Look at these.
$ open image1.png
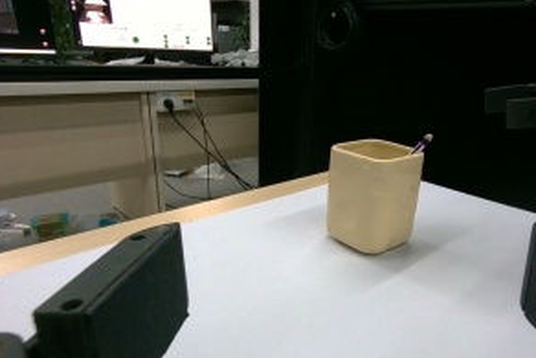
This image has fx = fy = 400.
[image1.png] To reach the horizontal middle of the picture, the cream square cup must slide left.
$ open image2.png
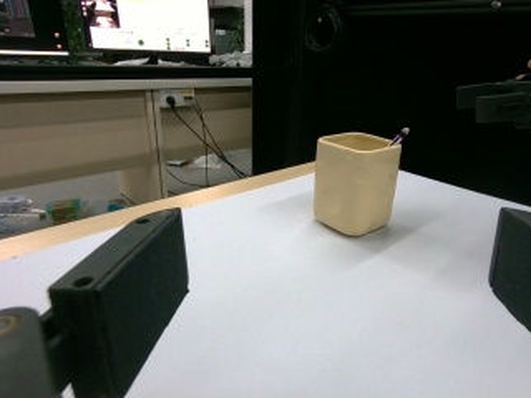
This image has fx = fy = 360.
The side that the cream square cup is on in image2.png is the right.
